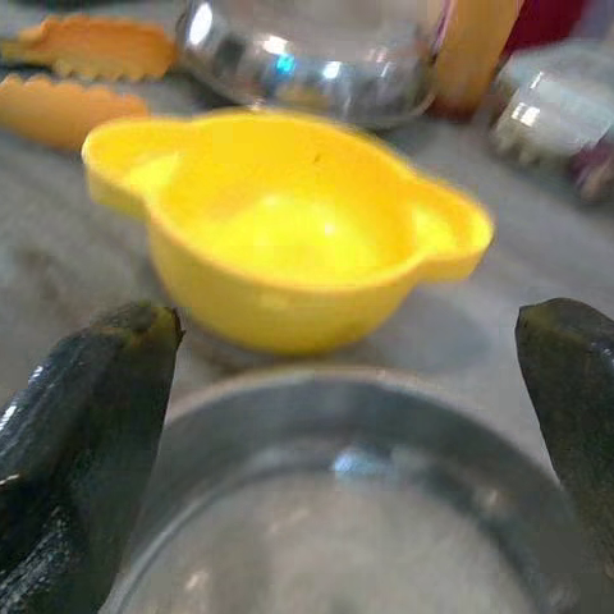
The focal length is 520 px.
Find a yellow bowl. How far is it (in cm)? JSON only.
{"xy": [289, 250], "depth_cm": 21.5}
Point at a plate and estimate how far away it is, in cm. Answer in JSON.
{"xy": [337, 511], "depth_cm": 15.6}
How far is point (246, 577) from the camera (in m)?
0.14
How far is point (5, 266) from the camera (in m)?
0.20
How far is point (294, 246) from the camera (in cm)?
21.6
